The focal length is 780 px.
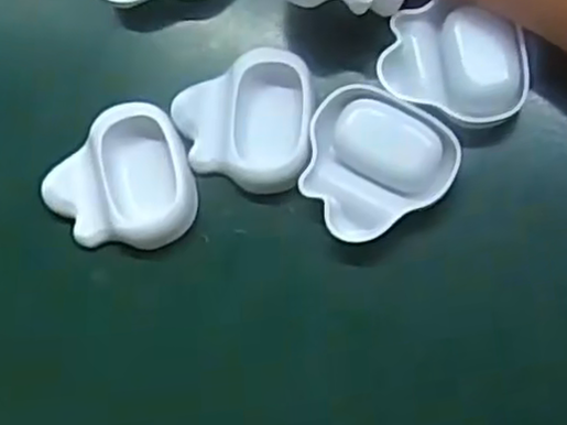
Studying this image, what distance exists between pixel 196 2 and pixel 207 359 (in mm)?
163

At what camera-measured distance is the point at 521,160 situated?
31.9cm

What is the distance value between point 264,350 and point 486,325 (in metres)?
0.093

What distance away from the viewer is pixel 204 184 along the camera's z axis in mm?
347

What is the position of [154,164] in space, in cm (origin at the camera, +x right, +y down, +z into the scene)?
(-5.4, -2.1, 34.0)

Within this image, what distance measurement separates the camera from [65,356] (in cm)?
34.4

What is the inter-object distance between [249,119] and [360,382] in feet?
0.399

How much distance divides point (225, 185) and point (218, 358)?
2.90 inches

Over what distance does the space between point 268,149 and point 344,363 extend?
0.096m

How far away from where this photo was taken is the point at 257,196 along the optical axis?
13.48 inches

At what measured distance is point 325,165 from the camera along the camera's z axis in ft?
1.078

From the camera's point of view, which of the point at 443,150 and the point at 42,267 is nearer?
the point at 443,150

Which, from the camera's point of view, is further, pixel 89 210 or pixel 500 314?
pixel 89 210

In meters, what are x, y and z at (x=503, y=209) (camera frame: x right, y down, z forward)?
(0.091, -0.001, 0.316)

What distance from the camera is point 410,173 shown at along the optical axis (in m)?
0.319

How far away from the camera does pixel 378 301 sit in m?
0.326

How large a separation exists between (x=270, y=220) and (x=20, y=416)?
12.9 centimetres

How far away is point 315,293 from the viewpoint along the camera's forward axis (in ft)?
1.098

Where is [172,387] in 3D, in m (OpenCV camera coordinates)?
(-0.046, 0.073, 0.339)

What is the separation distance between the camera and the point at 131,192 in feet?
1.114
